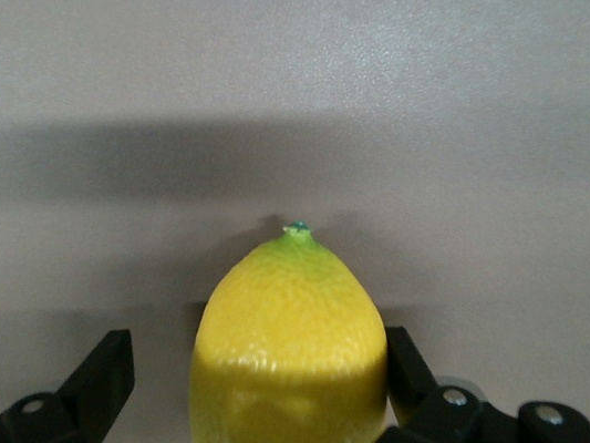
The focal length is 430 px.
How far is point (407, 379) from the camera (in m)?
0.118
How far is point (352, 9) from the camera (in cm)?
14.8
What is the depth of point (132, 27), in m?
0.150
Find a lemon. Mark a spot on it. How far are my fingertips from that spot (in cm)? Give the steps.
Where the fingertips would meet: at (258, 335), depth ≈ 16.4 cm
Lemon: at (288, 362), depth ≈ 11.1 cm
Ahead = object depth − fingertip depth = 11.1 − 16.4 = -5.3 cm
Right of the fingertips ≈ 1.1 cm
Down from the fingertips ≈ -1.2 cm
Total distance = √(ahead² + right² + down²) = √((-5.3)² + 1.1² + (-1.2)²) = 5.5 cm
